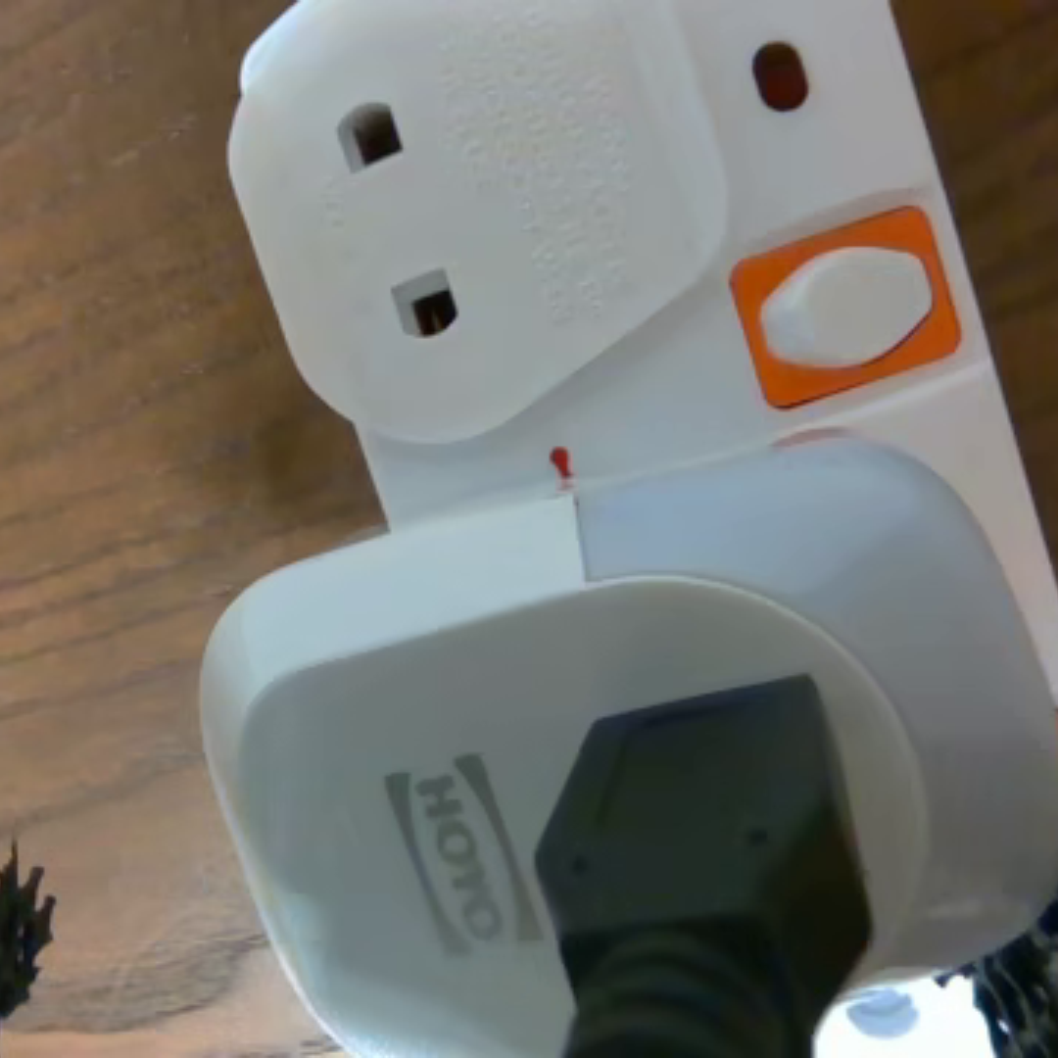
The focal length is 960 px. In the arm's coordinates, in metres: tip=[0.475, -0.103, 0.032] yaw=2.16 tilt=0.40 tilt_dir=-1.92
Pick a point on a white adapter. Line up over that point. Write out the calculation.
White adapter: at (592, 195)
Where the gripper would land: (427, 873)
Gap right in the image ≈ 0.015 m
Gap up in the image ≈ 0.067 m
Image right, in the arm's axes = (cos(yaw), sin(yaw)) = (cos(2.16), sin(2.16)) = (-0.556, 0.831)
Image up, in the arm's axes = (-sin(yaw), cos(yaw)) = (-0.831, -0.556)
Move = gap right × image right + gap up × image up = 0.015 × (-0.556, 0.831) + 0.067 × (-0.831, -0.556) = (-0.064, -0.025) m
Target = tip + move = (0.475, -0.103) + (-0.064, -0.025) = (0.411, -0.128) m
Distance to move = √((-0.064)² + (-0.025)²) = 0.069 m
Already lined up (within 0.02 m)? 0.069 ≥ 0.02, so no
